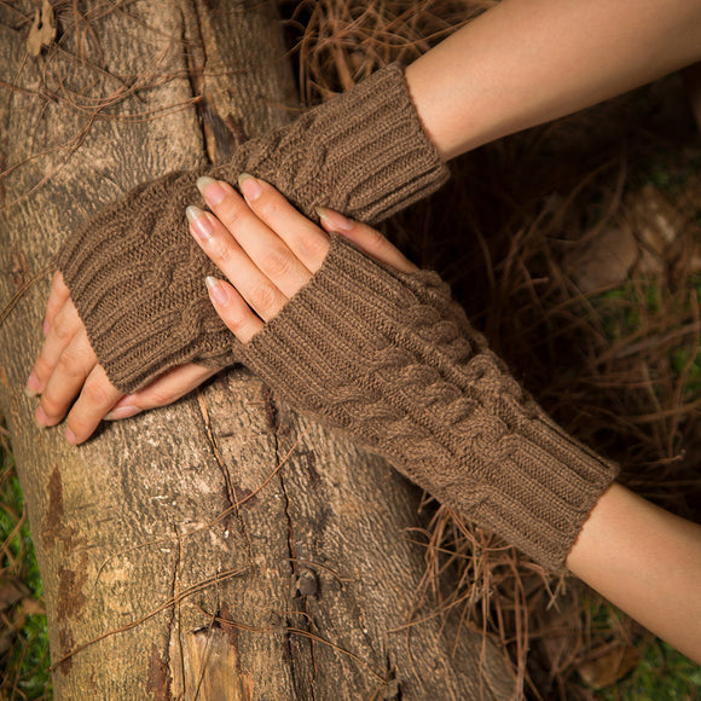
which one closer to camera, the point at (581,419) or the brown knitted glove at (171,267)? brown knitted glove at (171,267)
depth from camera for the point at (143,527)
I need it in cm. 45.6
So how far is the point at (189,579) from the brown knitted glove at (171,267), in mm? 154
